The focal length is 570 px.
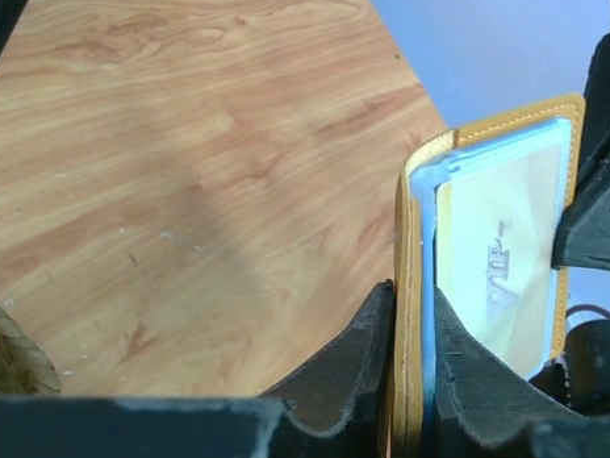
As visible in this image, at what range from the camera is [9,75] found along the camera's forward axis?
12.94 inches

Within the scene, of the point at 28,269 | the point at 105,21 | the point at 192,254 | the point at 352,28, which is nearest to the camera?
the point at 28,269

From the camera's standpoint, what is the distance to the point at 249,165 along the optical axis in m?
0.423

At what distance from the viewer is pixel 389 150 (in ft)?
1.866

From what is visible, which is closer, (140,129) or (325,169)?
(140,129)

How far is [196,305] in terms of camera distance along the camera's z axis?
0.344 metres

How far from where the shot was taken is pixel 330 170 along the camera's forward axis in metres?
0.487

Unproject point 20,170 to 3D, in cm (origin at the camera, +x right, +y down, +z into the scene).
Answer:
(-13.8, -2.9, 31.1)

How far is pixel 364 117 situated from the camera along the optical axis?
562 mm

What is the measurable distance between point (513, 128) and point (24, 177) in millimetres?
253

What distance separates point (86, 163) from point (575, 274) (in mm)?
634

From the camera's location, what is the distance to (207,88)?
42.7 centimetres

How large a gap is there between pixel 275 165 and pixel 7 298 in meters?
0.210

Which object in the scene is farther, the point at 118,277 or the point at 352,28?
the point at 352,28

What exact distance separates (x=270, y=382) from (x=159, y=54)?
0.758 feet

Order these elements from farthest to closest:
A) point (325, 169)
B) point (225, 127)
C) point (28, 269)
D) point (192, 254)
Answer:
point (325, 169), point (225, 127), point (192, 254), point (28, 269)

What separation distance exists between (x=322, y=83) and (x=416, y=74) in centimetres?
23.7

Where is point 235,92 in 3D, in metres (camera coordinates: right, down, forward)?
(-0.050, -0.103, 0.447)

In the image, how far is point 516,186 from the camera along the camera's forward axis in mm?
152

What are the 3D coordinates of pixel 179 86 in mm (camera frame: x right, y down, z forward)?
(-83, -97, 409)

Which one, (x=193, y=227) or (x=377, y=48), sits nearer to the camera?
(x=193, y=227)

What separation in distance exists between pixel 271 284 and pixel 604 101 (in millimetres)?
241

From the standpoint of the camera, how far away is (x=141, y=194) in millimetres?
351
